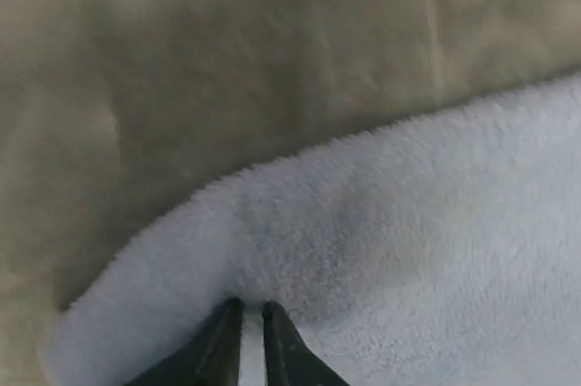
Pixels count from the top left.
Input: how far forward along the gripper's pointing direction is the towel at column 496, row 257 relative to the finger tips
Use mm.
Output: Approximately 12 mm.
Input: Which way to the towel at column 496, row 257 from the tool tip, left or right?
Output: Right.
